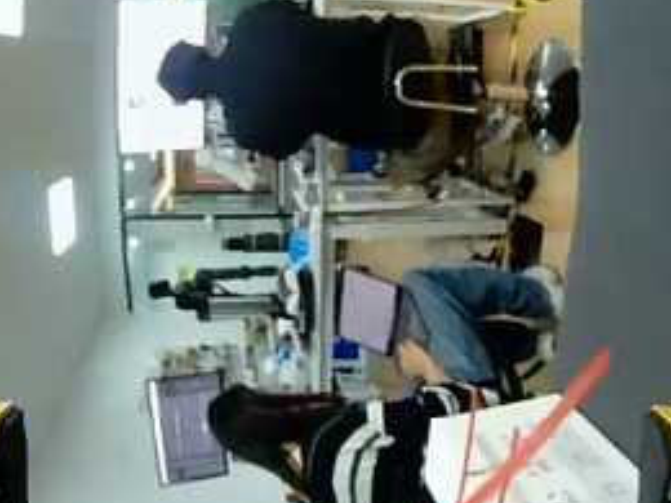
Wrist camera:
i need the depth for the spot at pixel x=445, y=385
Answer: 112.2 cm
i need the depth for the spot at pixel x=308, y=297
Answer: 188.8 cm
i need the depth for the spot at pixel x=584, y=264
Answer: 36.2 cm
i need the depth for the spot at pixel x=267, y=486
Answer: 349.8 cm
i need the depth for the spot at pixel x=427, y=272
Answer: 155.8 cm
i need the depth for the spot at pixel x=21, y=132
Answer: 343.2 cm
